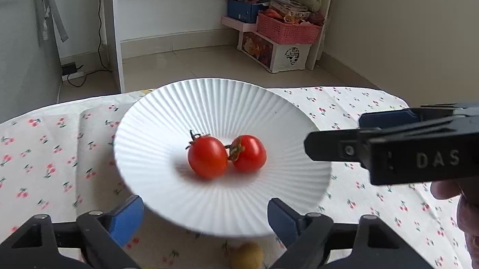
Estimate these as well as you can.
Let me know the depth of the white ribbed plate. (in inches) Tell me briefly.
=> 8.2 inches, roughly.
What does the red tomato at (246, 153) measure across in inches? Tell me briefly.
=> 1.3 inches wide.
From the pink basket at (280, 32), how far is the white ribbed plate at (227, 205) in inches? Answer in a sentence.
=> My estimate is 40.0 inches.
